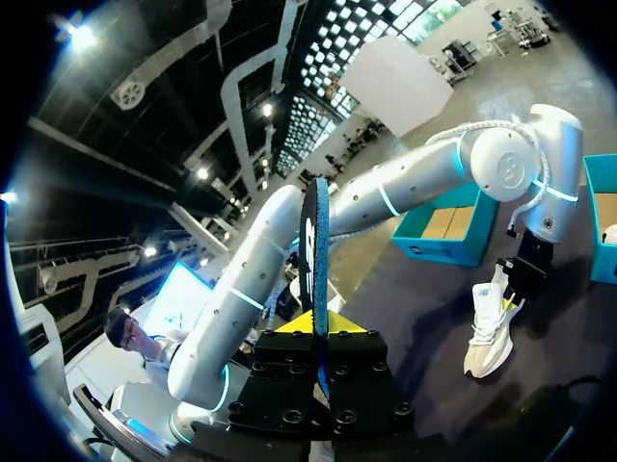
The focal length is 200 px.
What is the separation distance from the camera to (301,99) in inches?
253.83

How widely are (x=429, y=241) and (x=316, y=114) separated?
25.145 ft

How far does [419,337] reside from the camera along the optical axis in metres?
0.53

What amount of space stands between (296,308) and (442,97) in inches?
262.56

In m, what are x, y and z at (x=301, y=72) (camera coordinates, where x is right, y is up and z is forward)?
(-0.743, 5.858, 5.463)

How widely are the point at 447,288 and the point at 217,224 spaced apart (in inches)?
315.96

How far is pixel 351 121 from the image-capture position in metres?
6.41

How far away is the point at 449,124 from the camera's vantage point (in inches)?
126.19

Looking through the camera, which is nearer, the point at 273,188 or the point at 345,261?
the point at 345,261

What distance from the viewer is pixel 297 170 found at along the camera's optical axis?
7.28m

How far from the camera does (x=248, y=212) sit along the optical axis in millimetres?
7486

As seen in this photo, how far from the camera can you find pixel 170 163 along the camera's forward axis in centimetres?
422.2

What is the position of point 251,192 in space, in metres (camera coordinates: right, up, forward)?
(-2.748, 1.734, 7.400)

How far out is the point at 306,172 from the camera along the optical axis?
7.28 m

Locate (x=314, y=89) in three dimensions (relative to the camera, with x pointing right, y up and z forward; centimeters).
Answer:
(-26.5, 532.7, 590.2)

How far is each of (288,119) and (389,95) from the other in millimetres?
4259

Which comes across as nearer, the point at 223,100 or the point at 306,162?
the point at 223,100

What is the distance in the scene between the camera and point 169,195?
498.3 cm

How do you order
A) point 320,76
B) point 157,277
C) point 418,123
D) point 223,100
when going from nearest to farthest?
point 223,100 < point 418,123 < point 320,76 < point 157,277

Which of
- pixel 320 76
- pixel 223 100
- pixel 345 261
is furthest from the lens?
pixel 320 76

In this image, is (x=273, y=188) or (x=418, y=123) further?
(x=273, y=188)

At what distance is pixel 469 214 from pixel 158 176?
6.37 m

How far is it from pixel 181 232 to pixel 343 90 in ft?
25.12
